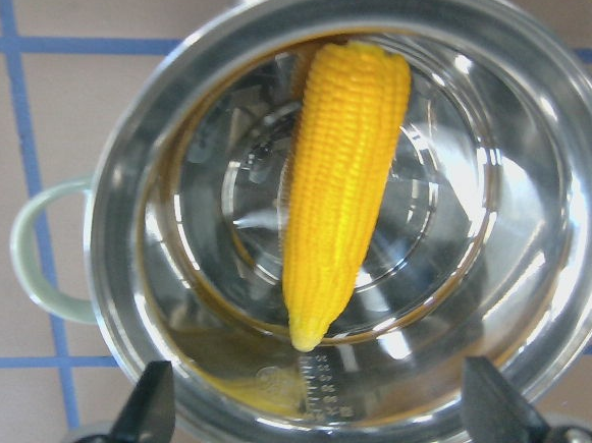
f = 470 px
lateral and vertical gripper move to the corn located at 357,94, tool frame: Right by 2.5 centimetres / up by 10.0 centimetres.
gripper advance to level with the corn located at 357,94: 7.0 centimetres.
